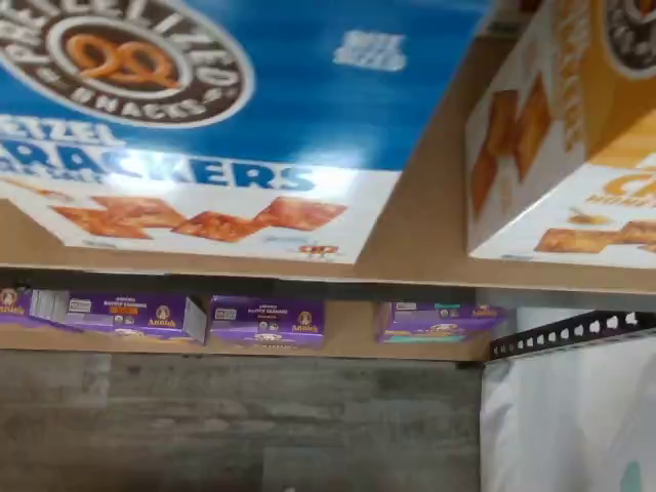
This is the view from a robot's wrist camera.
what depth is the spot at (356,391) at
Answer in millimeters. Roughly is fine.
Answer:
1010
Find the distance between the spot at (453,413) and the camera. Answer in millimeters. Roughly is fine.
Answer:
1011
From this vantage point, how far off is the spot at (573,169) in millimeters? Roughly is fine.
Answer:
193
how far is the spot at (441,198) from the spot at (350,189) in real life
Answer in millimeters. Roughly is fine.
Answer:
132
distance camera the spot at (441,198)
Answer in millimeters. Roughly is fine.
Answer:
319
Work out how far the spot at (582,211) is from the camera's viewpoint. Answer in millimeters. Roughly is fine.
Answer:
227
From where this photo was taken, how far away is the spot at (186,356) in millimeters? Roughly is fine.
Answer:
1005
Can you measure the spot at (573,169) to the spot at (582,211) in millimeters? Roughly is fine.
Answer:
40
